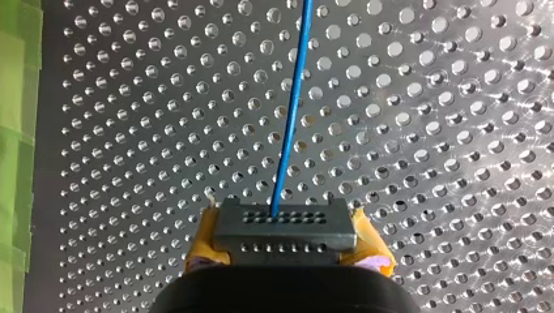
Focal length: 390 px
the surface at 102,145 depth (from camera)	13 in
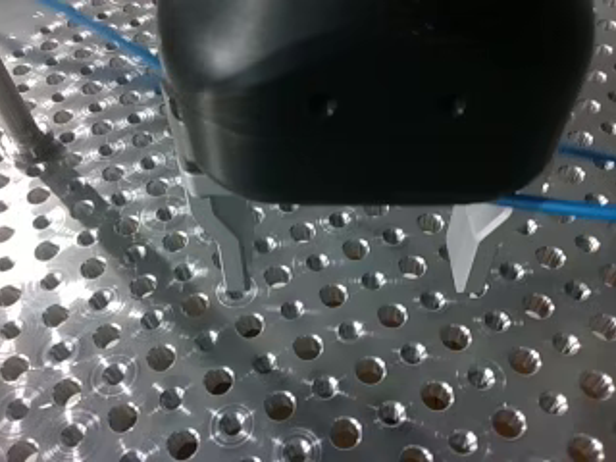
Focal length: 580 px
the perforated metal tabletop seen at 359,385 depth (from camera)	7 in
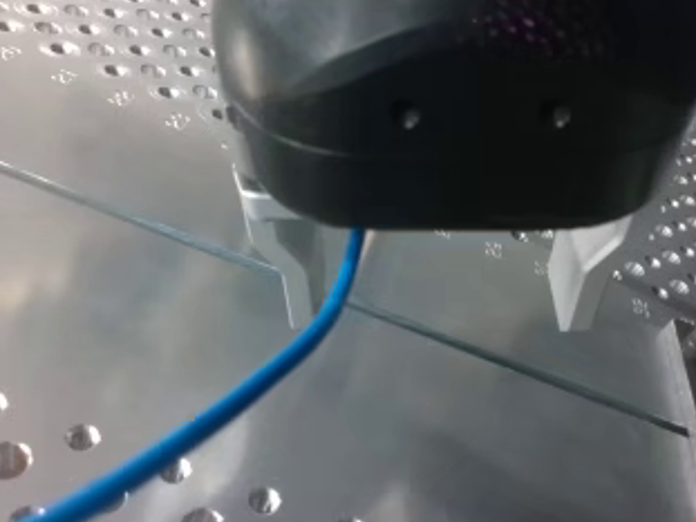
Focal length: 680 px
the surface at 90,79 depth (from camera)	10 in
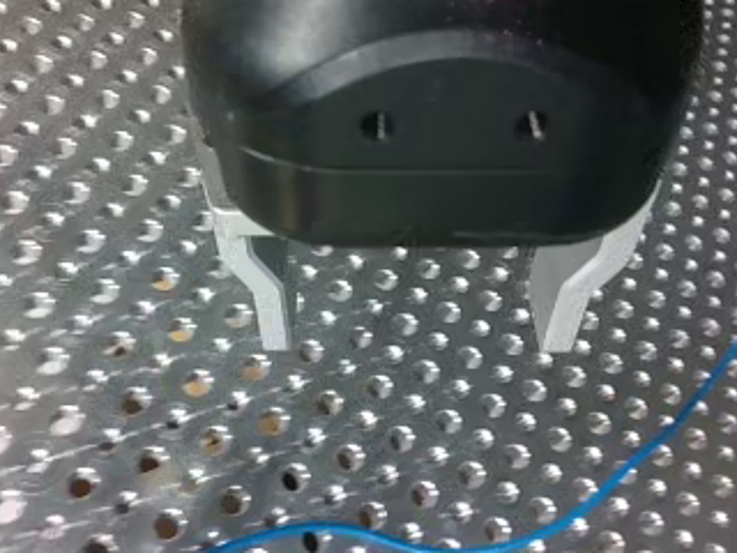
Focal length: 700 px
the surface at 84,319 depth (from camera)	9 in
